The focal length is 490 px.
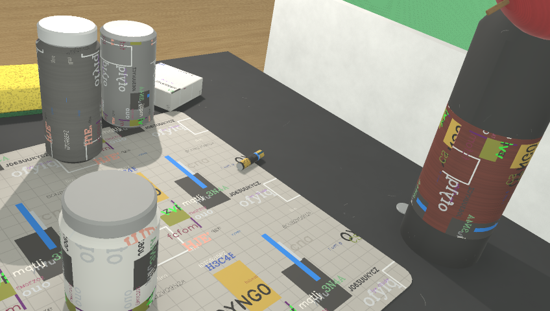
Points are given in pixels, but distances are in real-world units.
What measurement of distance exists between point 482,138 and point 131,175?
298 mm

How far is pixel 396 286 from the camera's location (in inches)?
18.25

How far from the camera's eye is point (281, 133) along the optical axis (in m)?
0.684

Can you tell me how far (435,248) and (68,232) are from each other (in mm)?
346

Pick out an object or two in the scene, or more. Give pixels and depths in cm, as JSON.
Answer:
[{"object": "battery", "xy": [250, 160], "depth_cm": 59.2}, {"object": "can", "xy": [128, 72], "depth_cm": 58.3}, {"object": "jar", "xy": [70, 87], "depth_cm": 49.1}]

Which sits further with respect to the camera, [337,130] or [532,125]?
[337,130]

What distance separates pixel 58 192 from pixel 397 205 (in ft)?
1.231

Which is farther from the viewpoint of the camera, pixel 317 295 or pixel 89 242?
pixel 317 295

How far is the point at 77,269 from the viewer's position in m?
0.341

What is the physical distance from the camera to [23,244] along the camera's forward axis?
43.1 cm

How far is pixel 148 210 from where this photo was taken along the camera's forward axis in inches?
13.35

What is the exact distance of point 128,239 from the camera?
1.099ft

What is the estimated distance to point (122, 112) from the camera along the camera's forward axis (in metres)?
0.610

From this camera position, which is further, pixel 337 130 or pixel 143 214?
pixel 337 130

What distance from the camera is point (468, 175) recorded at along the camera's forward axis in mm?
447

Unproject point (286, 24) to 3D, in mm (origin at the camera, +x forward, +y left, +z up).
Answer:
(953, -22, 255)

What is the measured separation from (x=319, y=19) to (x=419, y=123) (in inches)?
10.53

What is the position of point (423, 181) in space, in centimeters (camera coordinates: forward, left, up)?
(49.2, -15.0, -2.6)
